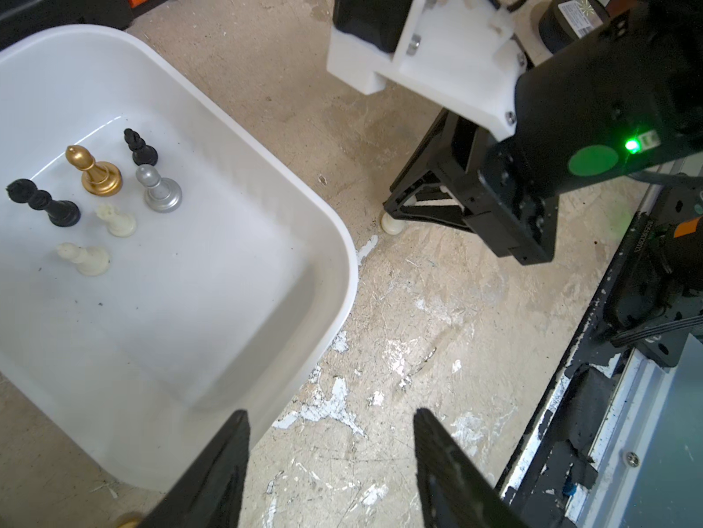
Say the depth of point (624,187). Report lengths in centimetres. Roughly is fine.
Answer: Approximately 34 centimetres.
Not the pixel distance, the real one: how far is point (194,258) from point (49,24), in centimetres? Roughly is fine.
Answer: Best guess: 19 centimetres.
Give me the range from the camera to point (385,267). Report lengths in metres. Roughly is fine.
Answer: I'd estimate 0.25 metres.
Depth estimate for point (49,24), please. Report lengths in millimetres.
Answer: Its depth is about 198 millimetres.
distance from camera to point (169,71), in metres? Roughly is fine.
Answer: It's about 0.18 metres away.
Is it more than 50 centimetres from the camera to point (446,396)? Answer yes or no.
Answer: no
